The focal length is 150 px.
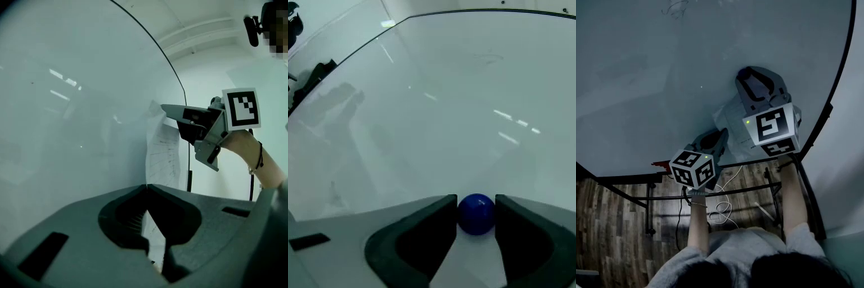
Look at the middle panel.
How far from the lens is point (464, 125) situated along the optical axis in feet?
0.490

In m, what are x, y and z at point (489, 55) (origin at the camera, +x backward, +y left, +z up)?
(-0.198, -0.085, 0.140)

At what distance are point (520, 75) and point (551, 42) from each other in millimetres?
111

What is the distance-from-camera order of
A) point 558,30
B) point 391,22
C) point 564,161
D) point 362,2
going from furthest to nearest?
1. point 391,22
2. point 362,2
3. point 558,30
4. point 564,161

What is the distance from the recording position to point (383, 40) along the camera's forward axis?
1.801 feet

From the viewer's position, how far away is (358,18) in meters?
1.965

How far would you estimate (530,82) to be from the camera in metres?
0.139

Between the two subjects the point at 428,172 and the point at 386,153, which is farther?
the point at 386,153

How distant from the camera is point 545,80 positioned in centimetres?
13.0

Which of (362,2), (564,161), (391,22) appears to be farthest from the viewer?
(391,22)

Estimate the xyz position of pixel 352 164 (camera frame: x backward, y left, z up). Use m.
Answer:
(-0.197, 0.103, -0.027)

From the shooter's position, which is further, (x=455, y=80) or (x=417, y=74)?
(x=417, y=74)

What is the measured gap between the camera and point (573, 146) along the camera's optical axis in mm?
88

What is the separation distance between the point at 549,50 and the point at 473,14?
1.068 ft

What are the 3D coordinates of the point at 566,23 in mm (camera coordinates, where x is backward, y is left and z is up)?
(-165, -261, 248)

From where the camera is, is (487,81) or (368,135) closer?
(487,81)

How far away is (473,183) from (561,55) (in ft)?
0.699

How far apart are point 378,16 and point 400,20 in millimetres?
392

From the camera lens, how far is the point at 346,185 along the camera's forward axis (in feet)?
0.595

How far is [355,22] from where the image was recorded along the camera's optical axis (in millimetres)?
1981

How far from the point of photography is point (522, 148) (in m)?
0.110

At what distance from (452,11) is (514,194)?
2.118 ft

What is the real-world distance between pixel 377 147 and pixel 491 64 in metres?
0.191
